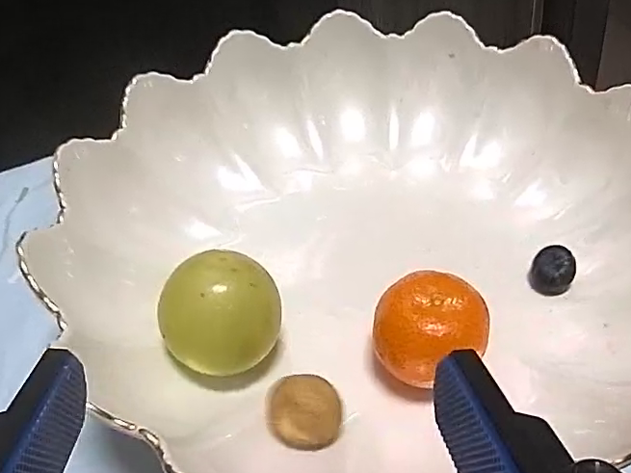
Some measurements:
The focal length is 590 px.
> Horizontally in the photo, is the path from the white scalloped bowl at 354,155 to the green grape to the right or to the left?
Left.
> Based on the photo, is the green grape too wide to grip with fingers that open to 2cm?
Yes.
> Against the white scalloped bowl at 354,155, is the green grape nearer to or farther from the camera? Reply closer or farther.
Closer.
> Please state whether the green grape is down or up from the white scalloped bowl at 354,155 in the image frame.
Down.
